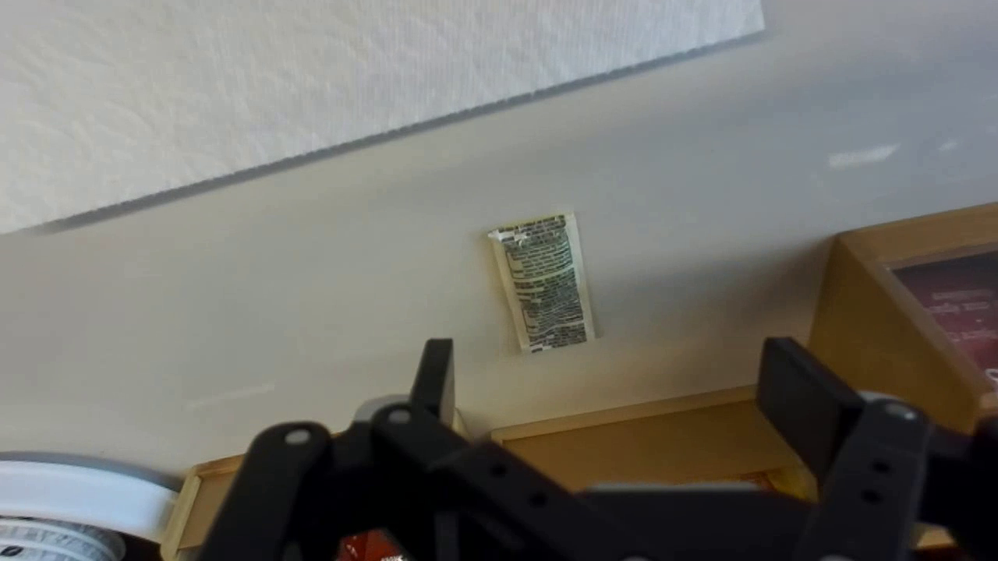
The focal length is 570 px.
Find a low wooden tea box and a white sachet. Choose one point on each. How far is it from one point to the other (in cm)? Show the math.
Low wooden tea box: pixel (866, 335), depth ≈ 24.3 cm
White sachet: pixel (543, 284), depth ≈ 25.8 cm
Difference in the image plane ≈ 13.7 cm
Depth difference = 25.8 − 24.3 = 1.5 cm
Straight-line distance = √(difference in the image plane² + depth difference²) = √(13.7² + 1.5²) = 13.8 cm
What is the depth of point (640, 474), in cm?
30.2
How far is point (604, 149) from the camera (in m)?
0.215
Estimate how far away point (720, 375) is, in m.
0.316
